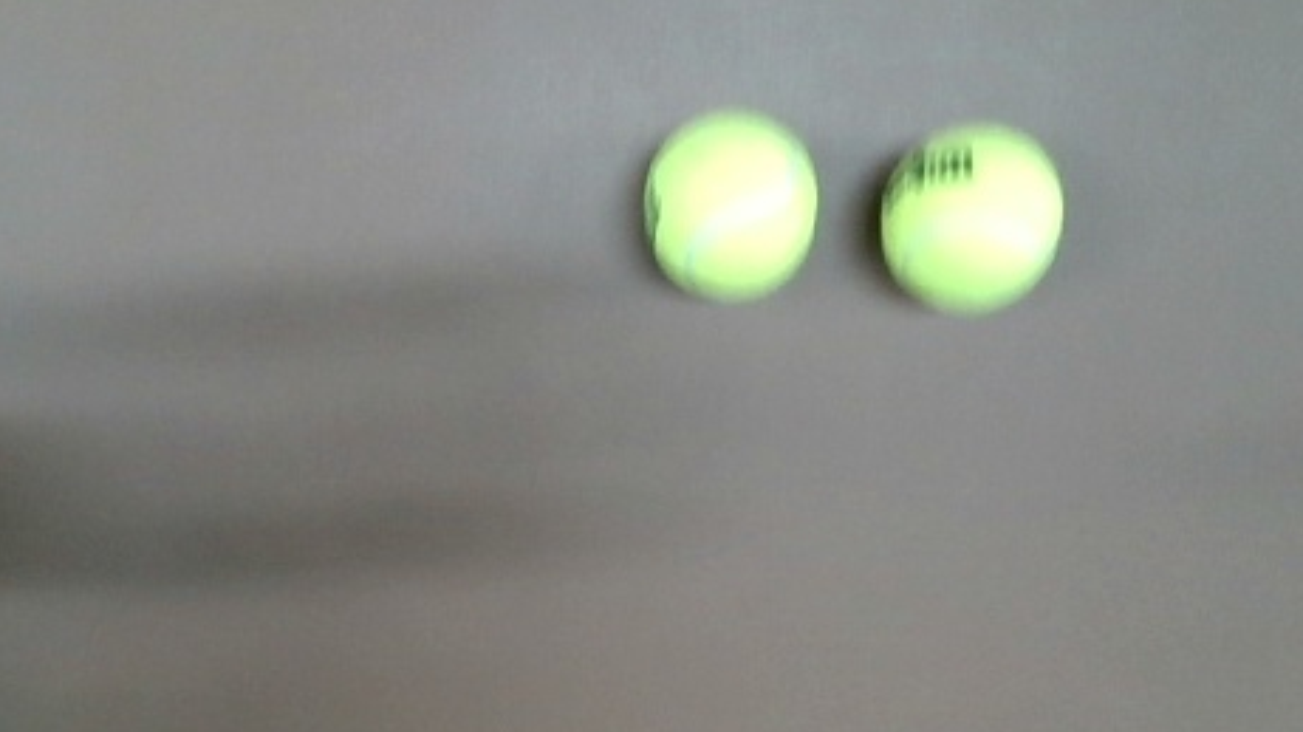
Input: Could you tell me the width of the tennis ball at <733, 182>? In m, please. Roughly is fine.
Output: 0.06
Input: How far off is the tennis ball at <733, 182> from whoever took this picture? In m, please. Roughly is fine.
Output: 0.40
